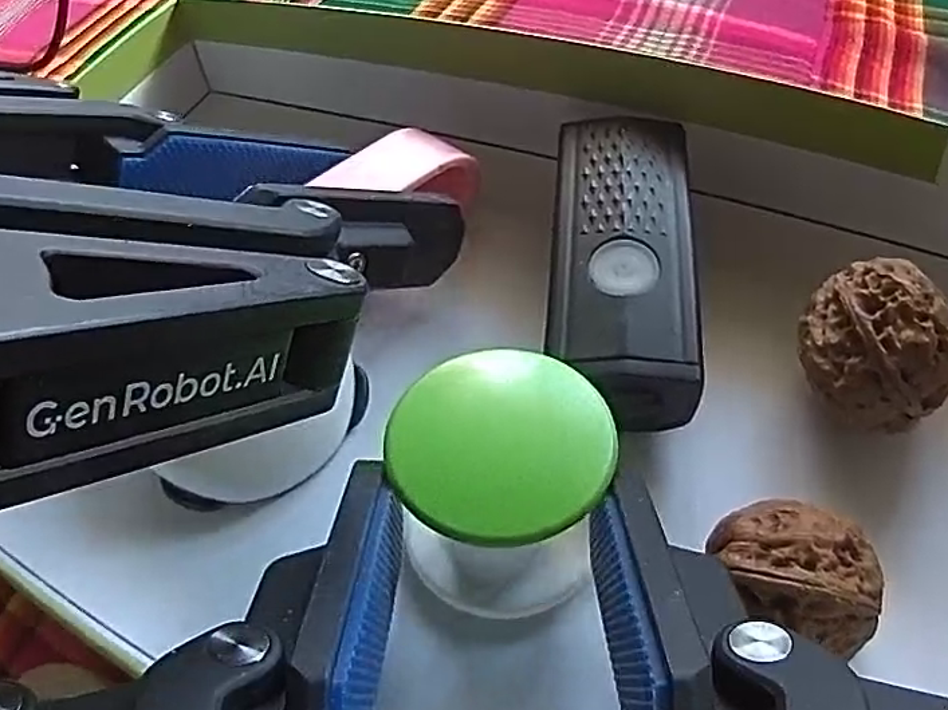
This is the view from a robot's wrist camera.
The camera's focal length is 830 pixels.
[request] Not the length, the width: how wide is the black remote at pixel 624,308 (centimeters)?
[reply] Something like 2.6 cm.
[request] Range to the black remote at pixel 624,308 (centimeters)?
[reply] 13.9 cm, roughly.
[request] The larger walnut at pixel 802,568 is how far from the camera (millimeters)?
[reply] Somewhere near 104 mm.
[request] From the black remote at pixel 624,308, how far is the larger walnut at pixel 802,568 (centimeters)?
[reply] Estimated: 5.4 cm.
